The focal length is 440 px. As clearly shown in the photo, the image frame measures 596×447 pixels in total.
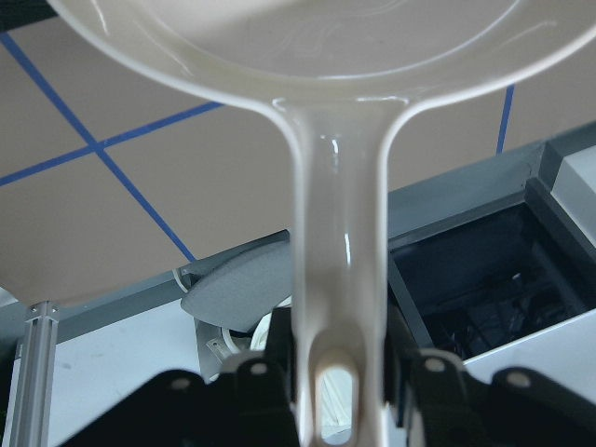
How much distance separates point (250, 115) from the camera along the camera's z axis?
0.473m

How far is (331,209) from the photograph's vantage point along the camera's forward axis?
5.87 inches

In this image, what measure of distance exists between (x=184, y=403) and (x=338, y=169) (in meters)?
0.088

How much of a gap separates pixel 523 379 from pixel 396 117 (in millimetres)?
93

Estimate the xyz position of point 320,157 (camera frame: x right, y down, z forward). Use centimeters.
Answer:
(0.5, -2.3, 15.2)

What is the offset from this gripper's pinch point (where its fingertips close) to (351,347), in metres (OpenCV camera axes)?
(0.003, 0.002, -0.018)

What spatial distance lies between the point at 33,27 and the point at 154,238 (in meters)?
0.293

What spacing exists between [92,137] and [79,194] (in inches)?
3.30

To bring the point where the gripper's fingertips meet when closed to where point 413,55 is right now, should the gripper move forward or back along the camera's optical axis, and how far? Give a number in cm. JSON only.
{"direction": "forward", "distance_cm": 3.8}

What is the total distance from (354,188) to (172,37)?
4.12 inches

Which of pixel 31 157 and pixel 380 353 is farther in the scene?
pixel 31 157

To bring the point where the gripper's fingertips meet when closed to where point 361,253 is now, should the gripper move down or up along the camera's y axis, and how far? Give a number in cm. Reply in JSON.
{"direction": "up", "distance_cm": 2.8}

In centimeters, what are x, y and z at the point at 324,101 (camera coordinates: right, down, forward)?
(0.7, -4.5, 16.0)

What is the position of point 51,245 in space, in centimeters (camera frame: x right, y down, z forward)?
(-31.6, 2.9, 54.1)

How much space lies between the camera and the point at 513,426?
99 mm

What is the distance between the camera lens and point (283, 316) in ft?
0.474

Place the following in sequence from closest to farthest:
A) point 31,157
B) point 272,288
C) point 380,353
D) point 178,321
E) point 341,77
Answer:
point 380,353, point 341,77, point 31,157, point 272,288, point 178,321

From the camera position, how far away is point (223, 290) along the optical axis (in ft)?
4.592

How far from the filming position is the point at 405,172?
24.19 inches

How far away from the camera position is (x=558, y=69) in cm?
54.1

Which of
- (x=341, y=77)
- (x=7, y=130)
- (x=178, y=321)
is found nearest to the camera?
(x=341, y=77)

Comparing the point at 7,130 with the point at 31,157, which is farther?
the point at 31,157

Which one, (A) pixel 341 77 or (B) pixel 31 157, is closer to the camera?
(A) pixel 341 77

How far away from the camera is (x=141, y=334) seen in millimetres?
1765

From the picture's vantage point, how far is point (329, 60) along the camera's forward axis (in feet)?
0.642

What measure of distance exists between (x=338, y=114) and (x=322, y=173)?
0.023 m

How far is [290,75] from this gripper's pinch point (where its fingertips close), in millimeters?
113
